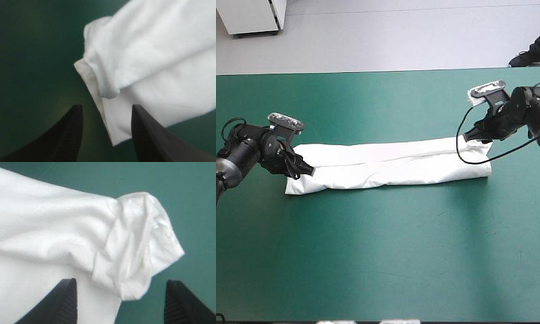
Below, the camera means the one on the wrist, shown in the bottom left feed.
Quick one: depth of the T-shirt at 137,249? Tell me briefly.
The T-shirt at 137,249 is at a depth of 181 mm.
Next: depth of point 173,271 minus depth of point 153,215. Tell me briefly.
Relative to point 153,215, point 173,271 is further back by 41 mm.
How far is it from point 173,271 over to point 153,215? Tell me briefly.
The 3D distance between point 173,271 and point 153,215 comes to 61 mm.
